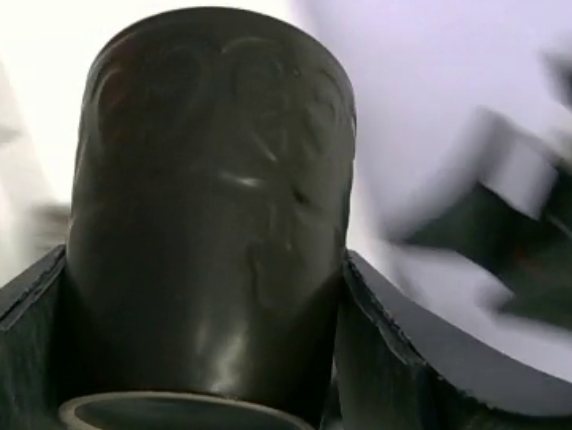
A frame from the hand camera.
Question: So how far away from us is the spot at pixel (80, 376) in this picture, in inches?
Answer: 4.2 inches

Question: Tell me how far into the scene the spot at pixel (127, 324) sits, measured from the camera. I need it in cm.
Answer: 10.4 centimeters

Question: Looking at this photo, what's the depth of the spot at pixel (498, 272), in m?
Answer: 0.440 meters

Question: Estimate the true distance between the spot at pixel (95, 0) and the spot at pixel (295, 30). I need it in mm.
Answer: 522 millimeters

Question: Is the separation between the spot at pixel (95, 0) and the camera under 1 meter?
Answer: Yes

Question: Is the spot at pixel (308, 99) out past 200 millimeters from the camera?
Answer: No

